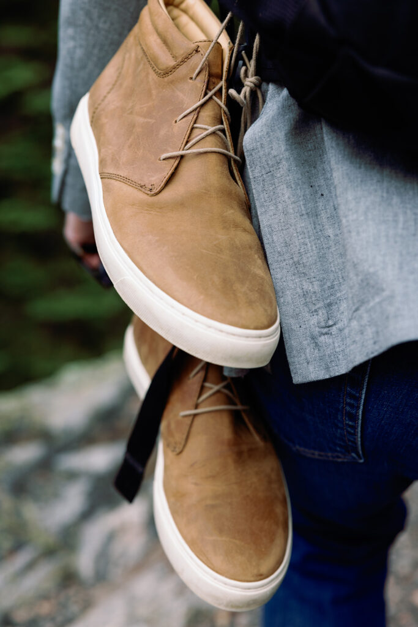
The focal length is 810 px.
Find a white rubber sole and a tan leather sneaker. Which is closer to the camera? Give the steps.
White rubber sole: at (149, 294), depth ≈ 63.7 cm
Tan leather sneaker: at (215, 482), depth ≈ 74.7 cm
Compare the depths: 63.7 < 74.7
Closer: white rubber sole
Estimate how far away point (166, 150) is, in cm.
67.7
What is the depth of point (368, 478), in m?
0.706
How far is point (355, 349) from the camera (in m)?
0.606
